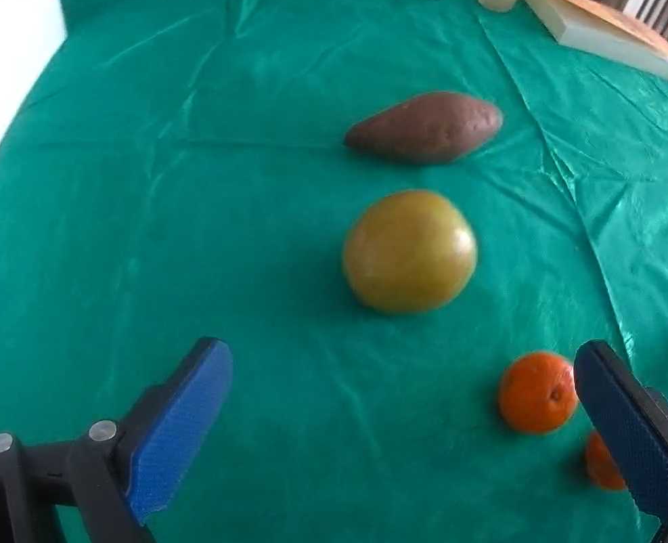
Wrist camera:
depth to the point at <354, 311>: 18 cm
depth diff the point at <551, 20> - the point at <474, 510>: 21 cm
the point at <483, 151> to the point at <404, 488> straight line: 19 cm
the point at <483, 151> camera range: 24 cm
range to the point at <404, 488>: 14 cm
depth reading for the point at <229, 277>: 18 cm
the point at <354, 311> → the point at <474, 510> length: 10 cm
